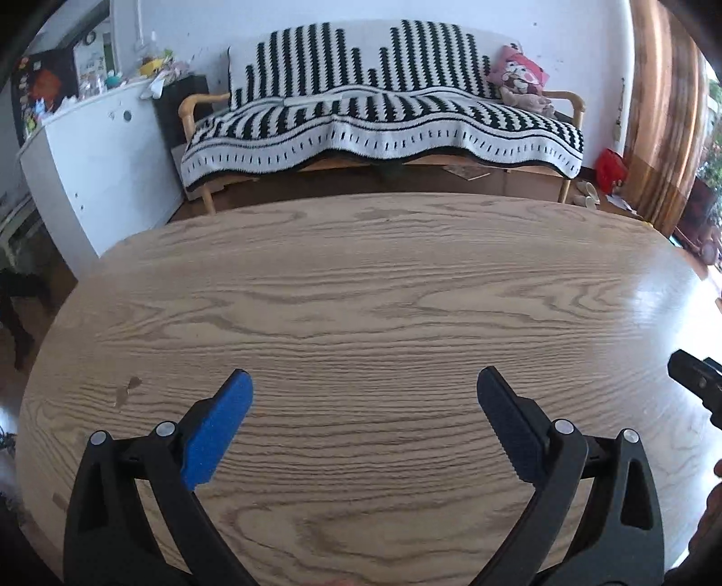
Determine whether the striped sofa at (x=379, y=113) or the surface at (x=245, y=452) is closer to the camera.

the surface at (x=245, y=452)

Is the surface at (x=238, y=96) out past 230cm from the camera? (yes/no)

no

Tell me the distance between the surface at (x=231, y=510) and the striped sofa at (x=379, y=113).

around 100.2cm

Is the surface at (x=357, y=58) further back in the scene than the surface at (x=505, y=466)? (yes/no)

yes

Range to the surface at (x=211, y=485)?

around 13.0cm

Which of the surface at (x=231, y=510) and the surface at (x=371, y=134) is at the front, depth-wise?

the surface at (x=231, y=510)

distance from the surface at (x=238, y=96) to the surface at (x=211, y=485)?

around 156.3cm

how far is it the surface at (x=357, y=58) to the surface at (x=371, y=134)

around 66.1cm

